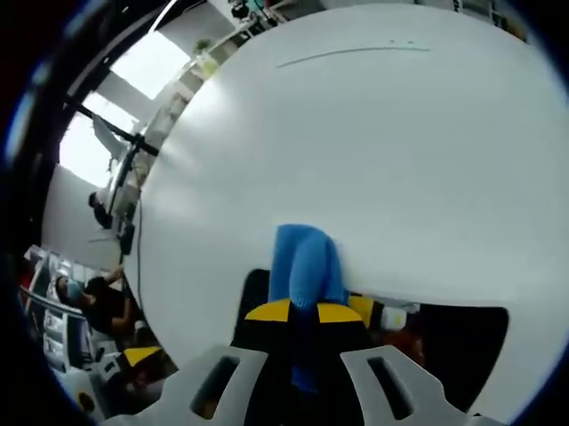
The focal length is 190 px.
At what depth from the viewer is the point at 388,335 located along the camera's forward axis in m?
0.097

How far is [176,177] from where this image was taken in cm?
32.7

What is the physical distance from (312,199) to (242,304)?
0.119 meters

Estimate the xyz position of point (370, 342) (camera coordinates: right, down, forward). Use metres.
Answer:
(0.033, 0.054, 0.063)

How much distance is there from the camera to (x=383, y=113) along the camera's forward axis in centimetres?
15.7

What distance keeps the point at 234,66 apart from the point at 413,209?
683 mm

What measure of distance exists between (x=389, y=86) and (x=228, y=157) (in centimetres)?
23.7

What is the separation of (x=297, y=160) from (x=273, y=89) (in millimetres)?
181

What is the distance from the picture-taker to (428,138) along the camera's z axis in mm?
128

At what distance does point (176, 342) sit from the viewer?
19.4 cm

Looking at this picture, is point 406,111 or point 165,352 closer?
point 406,111

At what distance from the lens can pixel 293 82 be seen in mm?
244

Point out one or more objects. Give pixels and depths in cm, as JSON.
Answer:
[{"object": "blue cloth", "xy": [305, 266], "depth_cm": 11.5}]

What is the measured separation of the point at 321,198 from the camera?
0.527ft

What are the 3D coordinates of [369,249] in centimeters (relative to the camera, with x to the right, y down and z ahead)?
(5.5, 2.4, 12.9)

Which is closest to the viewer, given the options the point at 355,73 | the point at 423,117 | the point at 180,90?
the point at 423,117

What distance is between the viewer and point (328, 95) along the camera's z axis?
7.84 inches
